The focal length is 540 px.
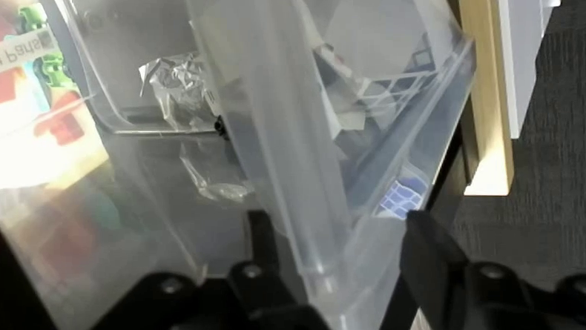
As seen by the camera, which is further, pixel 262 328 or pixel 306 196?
pixel 306 196

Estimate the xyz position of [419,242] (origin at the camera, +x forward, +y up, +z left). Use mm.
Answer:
(159, -22, -36)

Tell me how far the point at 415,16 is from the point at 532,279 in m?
1.40

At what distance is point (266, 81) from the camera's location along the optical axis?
0.14 metres

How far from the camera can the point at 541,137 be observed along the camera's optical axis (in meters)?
1.36

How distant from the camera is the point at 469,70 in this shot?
14.97 inches

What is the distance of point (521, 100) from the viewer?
0.51m

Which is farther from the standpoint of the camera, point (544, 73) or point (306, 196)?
point (544, 73)

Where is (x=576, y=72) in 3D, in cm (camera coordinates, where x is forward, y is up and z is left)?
(126.3, 20.0, -61.4)

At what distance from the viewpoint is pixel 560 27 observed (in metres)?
1.24

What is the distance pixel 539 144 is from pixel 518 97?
0.96 metres

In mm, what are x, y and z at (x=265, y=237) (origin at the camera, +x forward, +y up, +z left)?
(144, -19, 7)

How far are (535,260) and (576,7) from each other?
668mm

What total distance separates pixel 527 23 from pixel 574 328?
0.50 metres

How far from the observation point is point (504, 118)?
0.45m

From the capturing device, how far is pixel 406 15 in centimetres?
34.2

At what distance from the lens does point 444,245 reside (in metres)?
0.15

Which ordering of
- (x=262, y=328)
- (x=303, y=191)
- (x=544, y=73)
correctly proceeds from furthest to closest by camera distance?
(x=544, y=73) > (x=303, y=191) > (x=262, y=328)

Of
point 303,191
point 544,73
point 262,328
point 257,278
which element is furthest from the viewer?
point 544,73

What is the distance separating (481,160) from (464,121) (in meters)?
0.05

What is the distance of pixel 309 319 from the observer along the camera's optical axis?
99 mm

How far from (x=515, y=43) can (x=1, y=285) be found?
48.0 cm

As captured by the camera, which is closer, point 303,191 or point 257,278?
point 257,278
